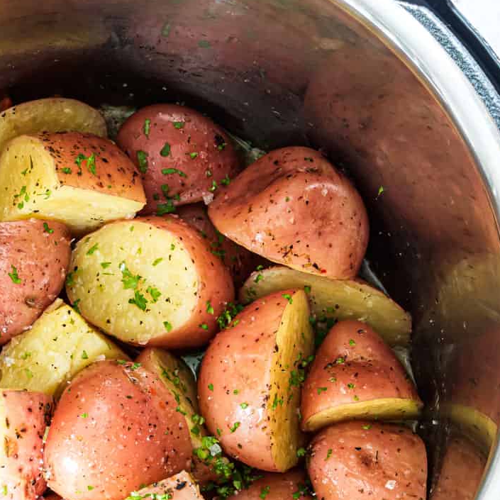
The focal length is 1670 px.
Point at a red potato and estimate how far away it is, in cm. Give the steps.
Location: (259, 380)
Endpoints: (248, 464), (273, 293)
Apparent size = sqrt((273 - 248)**2 + (464 - 293)**2) = 173 px
True size ~ 5.5 cm
Depth = focal length * true size / apparent size = 1670 * 5.5 / 173 = 53.1 cm
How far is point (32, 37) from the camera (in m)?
0.55
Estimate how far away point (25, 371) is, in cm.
55.0
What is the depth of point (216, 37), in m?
0.55
